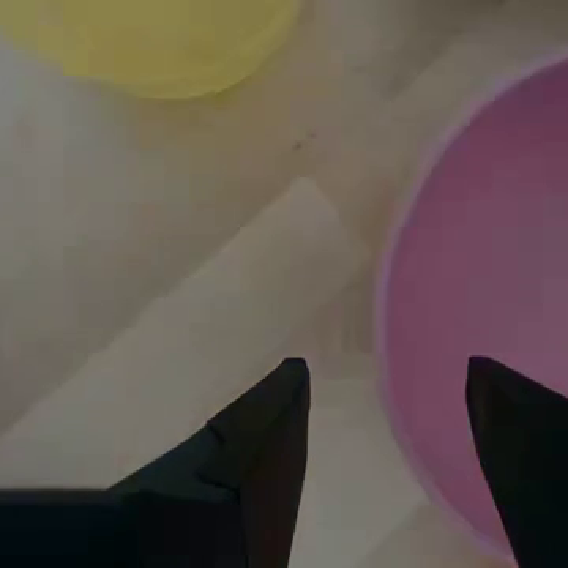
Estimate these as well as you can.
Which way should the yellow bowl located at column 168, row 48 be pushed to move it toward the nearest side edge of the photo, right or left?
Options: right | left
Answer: left
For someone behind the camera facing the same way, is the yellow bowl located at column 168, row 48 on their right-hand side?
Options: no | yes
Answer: no
